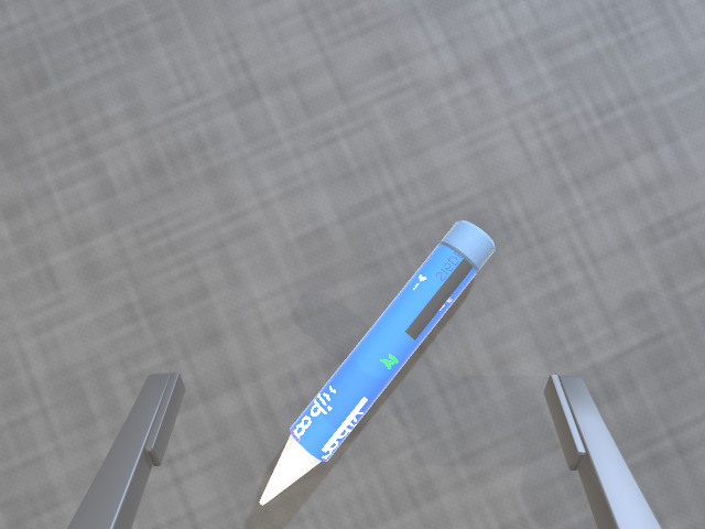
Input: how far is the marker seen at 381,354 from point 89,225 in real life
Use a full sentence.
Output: The direct distance between point 89,225 and the marker seen at 381,354 works out to 9.3 cm.
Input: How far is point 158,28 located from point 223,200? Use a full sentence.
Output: The segment joining point 158,28 and point 223,200 has a length of 5.7 cm.
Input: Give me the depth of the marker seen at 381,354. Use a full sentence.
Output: The photo places the marker seen at 381,354 at a depth of 13.1 cm.
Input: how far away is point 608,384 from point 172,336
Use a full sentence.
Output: Taking depth into account, point 172,336 and point 608,384 are 12.5 cm apart.
